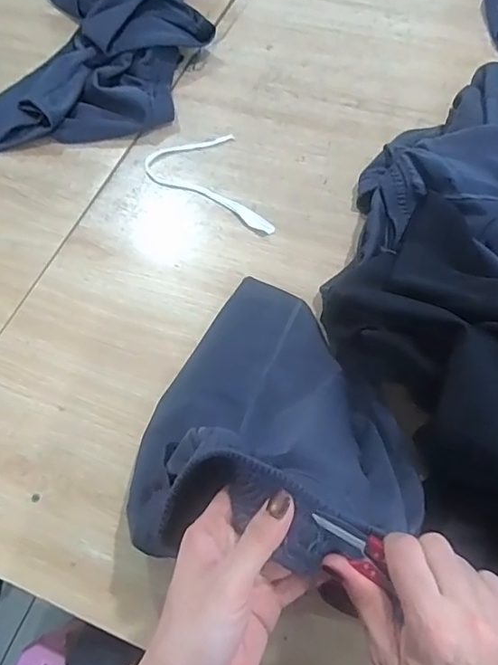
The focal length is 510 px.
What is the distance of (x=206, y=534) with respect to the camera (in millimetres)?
308

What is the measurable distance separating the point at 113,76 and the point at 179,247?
342mm

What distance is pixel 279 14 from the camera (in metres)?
0.872

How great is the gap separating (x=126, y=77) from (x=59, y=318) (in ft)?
1.411

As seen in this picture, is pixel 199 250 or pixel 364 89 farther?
pixel 364 89

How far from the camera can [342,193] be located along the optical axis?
2.233ft

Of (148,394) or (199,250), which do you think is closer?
(148,394)

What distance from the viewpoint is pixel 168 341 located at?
1.950 ft

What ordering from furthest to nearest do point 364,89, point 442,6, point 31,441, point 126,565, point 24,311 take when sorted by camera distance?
1. point 442,6
2. point 364,89
3. point 24,311
4. point 31,441
5. point 126,565

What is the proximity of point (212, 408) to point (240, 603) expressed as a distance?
0.241 meters

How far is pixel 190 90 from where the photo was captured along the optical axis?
80.4 centimetres

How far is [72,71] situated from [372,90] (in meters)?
0.481

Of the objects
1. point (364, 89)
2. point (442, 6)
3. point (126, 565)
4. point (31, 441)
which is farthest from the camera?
point (442, 6)

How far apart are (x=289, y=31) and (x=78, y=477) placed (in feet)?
2.542

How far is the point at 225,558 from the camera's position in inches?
11.33

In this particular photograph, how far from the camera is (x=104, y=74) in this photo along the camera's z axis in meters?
0.771

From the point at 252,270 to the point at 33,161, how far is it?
390mm

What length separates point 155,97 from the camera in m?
0.758

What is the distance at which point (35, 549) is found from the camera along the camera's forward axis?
1.612 feet

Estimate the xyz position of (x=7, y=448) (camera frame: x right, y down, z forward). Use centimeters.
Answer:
(-25.2, 12.0, 54.3)

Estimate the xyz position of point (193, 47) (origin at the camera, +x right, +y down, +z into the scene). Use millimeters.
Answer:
(-93, -479, 832)

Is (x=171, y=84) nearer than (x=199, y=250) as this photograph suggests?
No

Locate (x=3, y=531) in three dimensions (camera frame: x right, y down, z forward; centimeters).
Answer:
(-23.5, 18.9, 50.4)
